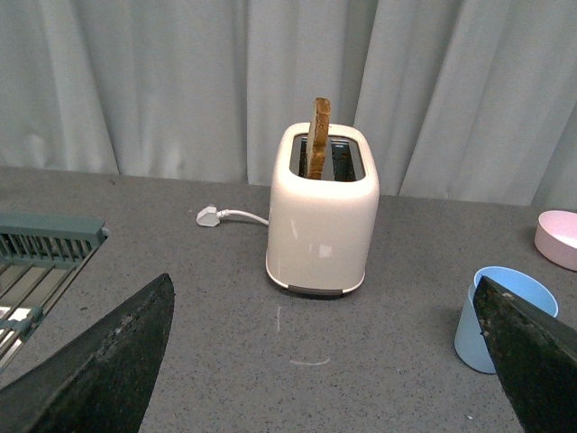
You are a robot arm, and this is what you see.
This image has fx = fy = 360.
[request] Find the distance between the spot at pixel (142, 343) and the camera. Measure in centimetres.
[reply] 8.1
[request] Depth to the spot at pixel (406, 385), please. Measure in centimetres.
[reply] 38.2
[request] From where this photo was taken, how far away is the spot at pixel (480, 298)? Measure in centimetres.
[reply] 9.8
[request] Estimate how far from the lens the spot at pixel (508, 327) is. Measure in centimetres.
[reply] 8.5
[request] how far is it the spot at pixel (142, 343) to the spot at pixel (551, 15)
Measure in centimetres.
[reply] 70.5
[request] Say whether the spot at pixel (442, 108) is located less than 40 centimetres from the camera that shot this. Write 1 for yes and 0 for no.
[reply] 0
